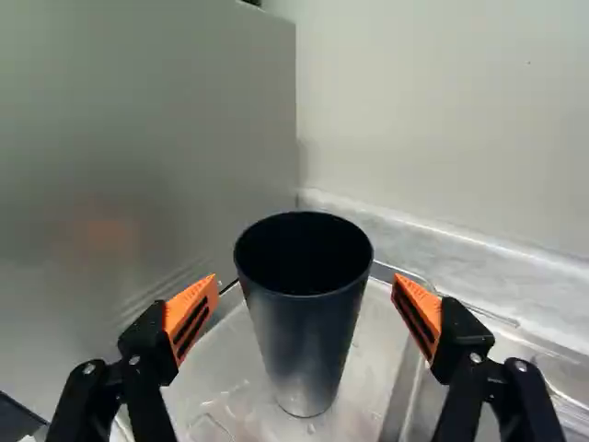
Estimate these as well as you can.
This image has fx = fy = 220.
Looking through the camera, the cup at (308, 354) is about 0.134 meters away.
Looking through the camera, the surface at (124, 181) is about 0.161 meters away.
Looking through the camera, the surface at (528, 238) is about 0.277 meters away.
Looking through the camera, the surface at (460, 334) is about 0.100 meters away.
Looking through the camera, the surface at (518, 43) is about 0.212 meters away.
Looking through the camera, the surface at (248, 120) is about 0.237 meters away.
